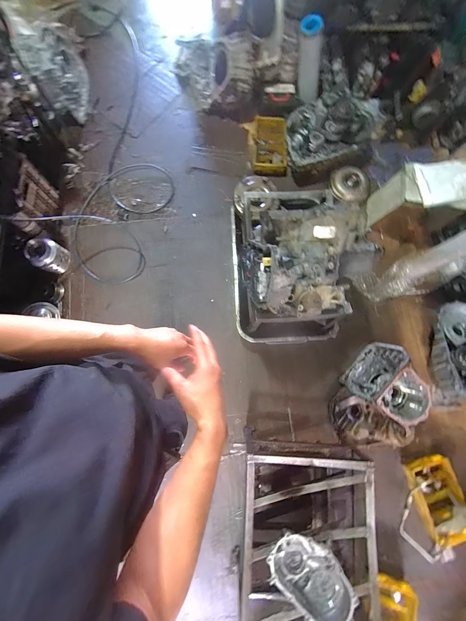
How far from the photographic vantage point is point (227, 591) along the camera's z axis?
110.5cm

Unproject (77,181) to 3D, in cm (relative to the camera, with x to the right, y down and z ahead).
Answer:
(-102.9, -85.4, 166.0)

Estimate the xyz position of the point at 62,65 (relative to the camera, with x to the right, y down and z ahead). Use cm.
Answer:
(-118.4, -170.6, 174.6)

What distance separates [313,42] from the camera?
4.332 feet

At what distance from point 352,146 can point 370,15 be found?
0.725 metres

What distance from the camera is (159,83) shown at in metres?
2.032

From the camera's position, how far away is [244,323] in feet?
4.359

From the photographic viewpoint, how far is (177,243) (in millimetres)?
1541

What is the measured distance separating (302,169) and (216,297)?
39.32 inches

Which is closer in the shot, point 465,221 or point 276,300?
point 276,300

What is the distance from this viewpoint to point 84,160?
68.63 inches

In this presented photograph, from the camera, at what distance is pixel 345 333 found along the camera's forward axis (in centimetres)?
139.1

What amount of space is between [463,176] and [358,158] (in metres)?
0.596

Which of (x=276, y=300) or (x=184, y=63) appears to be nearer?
(x=276, y=300)

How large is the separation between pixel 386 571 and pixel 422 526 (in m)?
0.259

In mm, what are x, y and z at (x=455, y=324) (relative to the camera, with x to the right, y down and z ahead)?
(1161, 73, 1312)

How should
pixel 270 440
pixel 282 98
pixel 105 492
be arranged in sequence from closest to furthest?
1. pixel 105 492
2. pixel 270 440
3. pixel 282 98

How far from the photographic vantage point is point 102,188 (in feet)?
5.284

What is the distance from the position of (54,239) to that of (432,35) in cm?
255.7

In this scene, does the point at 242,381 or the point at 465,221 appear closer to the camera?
the point at 242,381

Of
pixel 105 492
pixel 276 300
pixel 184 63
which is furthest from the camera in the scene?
pixel 184 63

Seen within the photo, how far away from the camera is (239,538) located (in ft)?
3.745

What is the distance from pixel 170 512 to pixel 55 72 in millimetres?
2503
